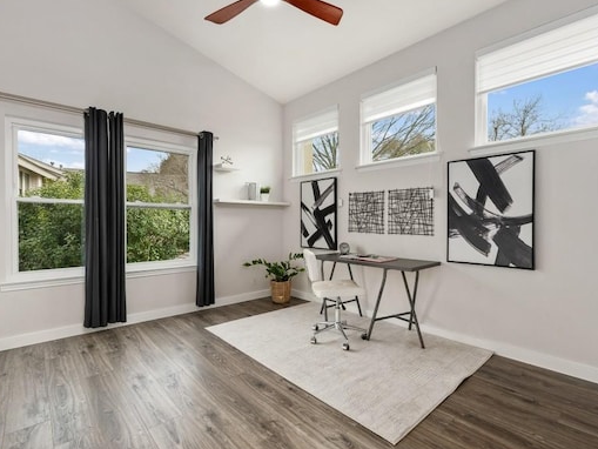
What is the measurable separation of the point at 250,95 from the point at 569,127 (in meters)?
3.80

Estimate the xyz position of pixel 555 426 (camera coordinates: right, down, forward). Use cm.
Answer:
(150, 118, 196)

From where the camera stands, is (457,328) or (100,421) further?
(457,328)

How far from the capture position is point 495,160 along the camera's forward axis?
9.61 feet

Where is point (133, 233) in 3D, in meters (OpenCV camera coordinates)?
(-2.01, 0.11, 3.82)

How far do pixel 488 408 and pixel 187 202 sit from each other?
12.4 ft

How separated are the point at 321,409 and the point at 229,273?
110 inches

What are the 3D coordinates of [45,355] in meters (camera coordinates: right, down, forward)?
(-2.29, 1.18, 2.81)

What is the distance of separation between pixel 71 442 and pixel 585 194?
380cm

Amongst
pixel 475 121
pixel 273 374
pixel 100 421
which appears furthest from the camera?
pixel 475 121

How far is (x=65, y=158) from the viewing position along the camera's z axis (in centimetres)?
334

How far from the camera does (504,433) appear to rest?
189 cm

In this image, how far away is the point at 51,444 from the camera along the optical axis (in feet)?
5.65

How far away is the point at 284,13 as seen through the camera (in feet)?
11.2

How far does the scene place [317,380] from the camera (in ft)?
8.00

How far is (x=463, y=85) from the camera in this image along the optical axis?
3159 millimetres

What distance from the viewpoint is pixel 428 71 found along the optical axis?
3406 millimetres

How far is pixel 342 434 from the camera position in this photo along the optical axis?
6.10ft

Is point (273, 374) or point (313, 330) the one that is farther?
point (313, 330)

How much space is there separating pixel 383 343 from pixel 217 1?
3.89 metres

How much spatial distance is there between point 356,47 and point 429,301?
292 cm

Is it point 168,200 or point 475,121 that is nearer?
point 475,121

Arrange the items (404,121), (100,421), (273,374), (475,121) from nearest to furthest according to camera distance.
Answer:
(100,421)
(273,374)
(475,121)
(404,121)
